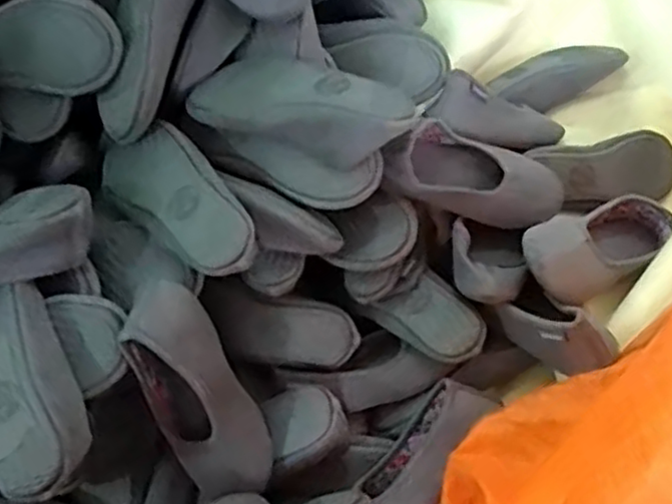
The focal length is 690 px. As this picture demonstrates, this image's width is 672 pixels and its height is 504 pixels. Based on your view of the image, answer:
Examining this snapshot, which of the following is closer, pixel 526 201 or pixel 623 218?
pixel 526 201

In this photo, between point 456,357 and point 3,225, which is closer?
point 3,225

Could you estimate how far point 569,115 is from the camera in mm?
931

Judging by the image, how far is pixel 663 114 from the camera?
0.879m

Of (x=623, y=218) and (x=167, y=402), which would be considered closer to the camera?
(x=167, y=402)

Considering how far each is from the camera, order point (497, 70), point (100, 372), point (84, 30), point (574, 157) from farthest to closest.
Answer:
point (497, 70)
point (574, 157)
point (84, 30)
point (100, 372)

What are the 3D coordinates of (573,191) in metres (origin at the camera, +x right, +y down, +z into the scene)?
(0.291, -0.073, 0.809)

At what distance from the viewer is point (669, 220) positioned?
772 millimetres

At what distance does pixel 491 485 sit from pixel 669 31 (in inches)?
27.81

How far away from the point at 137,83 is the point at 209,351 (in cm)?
28.3

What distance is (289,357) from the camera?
29.56 inches

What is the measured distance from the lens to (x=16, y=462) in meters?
0.601

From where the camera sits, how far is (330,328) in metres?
0.749

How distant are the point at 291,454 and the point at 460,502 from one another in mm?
176

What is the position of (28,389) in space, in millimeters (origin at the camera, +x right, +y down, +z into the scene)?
(-255, 116, 617)

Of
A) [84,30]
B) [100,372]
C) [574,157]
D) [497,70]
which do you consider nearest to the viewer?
[100,372]

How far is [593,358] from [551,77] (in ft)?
1.393

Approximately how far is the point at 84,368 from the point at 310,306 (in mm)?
226

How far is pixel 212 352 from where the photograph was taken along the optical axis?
25.53 inches

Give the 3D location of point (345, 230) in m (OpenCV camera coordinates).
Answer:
(0.014, -0.023, 0.736)

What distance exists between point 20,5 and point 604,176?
669mm

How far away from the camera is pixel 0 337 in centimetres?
63.0

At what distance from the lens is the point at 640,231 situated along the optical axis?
0.815m
